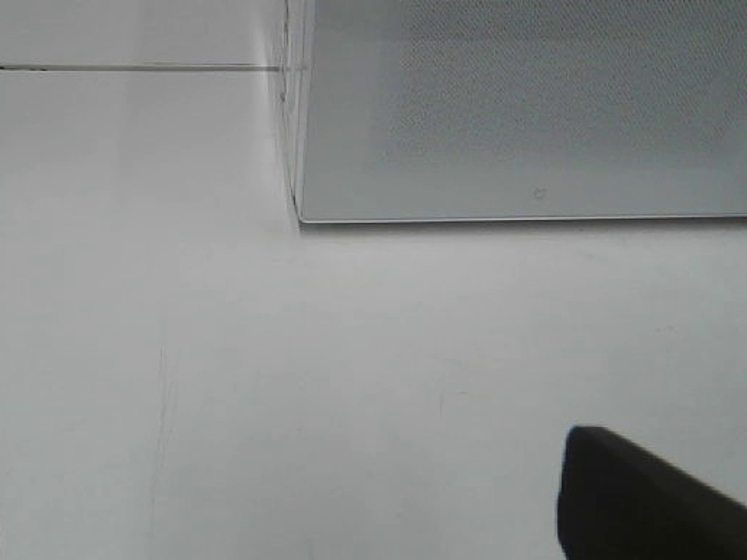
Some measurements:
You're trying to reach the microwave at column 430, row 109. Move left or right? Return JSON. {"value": "right"}
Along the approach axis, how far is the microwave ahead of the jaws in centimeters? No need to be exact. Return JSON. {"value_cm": 37}
